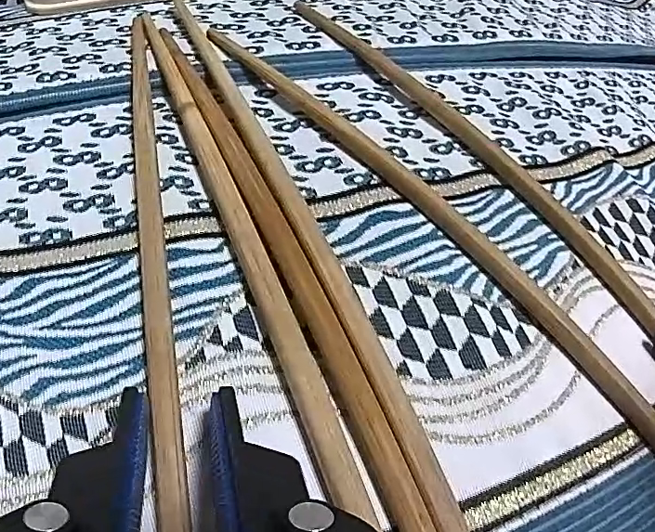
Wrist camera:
The camera's distance to pixel (x=251, y=39) comes out to 22.2 centimetres.
Pixel (x=523, y=384) has a depth from the camera of 15.1 centimetres.
The camera is separated from pixel (x=581, y=194) by 20.7 centimetres.
The actual distance between pixel (x=206, y=162) and pixel (x=205, y=382) is close to 7.1 centimetres.
